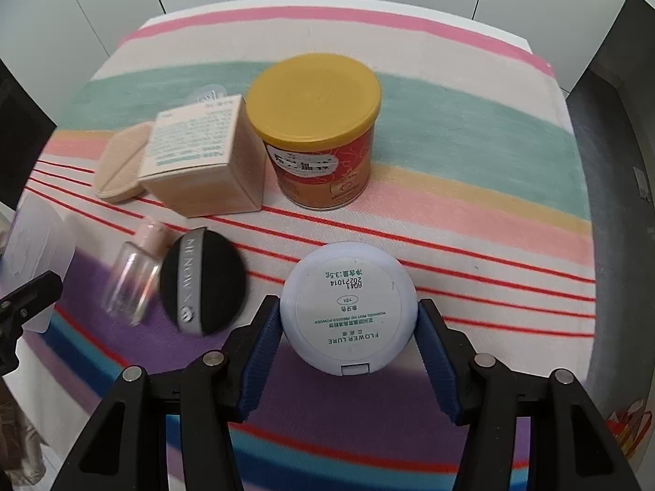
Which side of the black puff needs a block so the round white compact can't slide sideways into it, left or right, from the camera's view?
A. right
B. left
A
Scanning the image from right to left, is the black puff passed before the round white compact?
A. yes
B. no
B
